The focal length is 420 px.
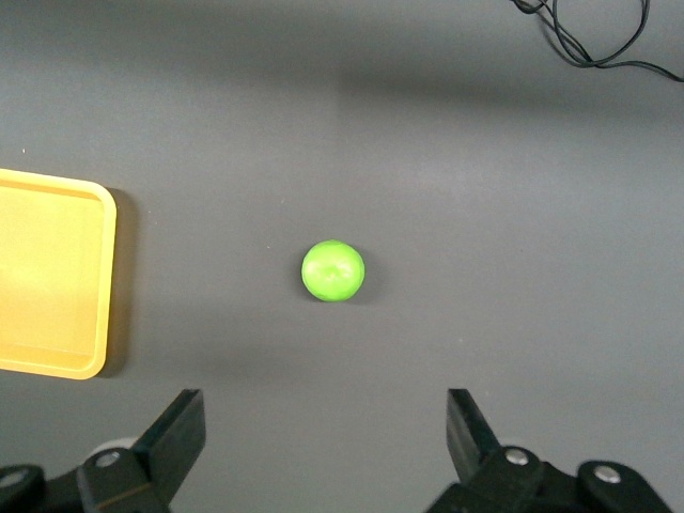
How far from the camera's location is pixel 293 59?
20.63 inches

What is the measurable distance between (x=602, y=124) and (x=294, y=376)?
528 millimetres

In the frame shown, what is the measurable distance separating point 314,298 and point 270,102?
0.26 meters

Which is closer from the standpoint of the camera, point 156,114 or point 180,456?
point 180,456

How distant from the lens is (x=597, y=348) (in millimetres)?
566

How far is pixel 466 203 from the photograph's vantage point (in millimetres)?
544

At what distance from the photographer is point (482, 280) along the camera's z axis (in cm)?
55.6

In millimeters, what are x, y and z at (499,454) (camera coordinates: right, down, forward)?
(41, 52, 108)

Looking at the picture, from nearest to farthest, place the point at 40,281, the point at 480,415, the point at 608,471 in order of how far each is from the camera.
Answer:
the point at 608,471
the point at 480,415
the point at 40,281

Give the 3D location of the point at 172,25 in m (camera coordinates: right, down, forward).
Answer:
(-0.219, -0.296, 0.521)

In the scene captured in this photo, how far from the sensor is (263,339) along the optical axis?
57.0 cm

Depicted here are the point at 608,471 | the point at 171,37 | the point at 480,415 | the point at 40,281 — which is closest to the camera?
the point at 608,471

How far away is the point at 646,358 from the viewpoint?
56.7 centimetres

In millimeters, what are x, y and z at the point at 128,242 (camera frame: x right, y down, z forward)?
(-292, -22, 556)

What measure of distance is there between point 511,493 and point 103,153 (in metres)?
0.60

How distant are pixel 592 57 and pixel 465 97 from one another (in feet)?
0.55

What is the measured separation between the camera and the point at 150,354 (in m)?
0.57

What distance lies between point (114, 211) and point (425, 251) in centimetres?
40.7

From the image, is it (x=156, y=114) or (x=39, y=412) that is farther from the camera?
(x=39, y=412)

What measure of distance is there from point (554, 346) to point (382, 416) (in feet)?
0.84

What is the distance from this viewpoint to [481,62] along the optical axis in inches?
20.54

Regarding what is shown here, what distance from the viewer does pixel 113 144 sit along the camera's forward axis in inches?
21.26

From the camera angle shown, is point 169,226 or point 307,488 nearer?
point 169,226
